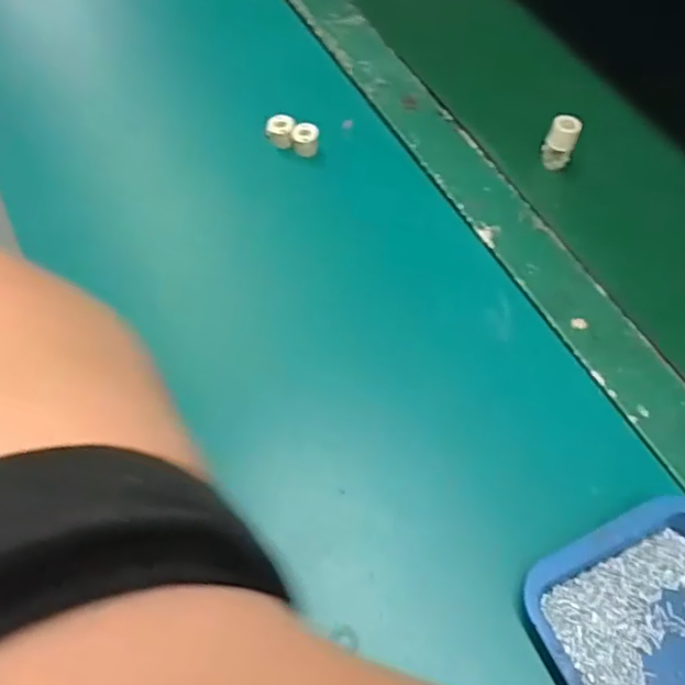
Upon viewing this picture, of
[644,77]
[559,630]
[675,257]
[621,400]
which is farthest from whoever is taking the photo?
[644,77]

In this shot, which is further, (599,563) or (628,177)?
(628,177)

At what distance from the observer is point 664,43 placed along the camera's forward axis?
0.77m

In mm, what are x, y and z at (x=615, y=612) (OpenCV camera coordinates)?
(148, 147, 359)

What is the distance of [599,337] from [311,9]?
0.41 metres

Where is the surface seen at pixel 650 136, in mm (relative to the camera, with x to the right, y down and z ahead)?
(272, -181, 583)

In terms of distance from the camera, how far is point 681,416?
420 millimetres

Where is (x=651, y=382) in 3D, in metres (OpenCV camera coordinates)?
(0.202, 0.026, 0.433)

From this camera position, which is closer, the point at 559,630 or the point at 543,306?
the point at 559,630

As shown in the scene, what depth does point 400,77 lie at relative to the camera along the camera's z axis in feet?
1.88

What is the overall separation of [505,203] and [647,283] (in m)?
0.16

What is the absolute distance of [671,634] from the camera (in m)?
0.36

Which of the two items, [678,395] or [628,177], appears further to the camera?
[628,177]

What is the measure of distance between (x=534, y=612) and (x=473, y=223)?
276mm

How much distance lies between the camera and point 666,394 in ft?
1.41

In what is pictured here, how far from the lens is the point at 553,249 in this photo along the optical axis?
19.05 inches

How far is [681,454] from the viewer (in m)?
0.41

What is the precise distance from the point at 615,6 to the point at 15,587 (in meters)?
0.93

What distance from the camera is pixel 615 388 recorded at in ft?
1.42

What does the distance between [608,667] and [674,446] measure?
5.51 inches

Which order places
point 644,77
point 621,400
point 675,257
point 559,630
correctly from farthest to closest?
point 644,77 > point 675,257 > point 621,400 > point 559,630

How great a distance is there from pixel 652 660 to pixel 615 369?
0.17 metres

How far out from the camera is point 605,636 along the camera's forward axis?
354 millimetres
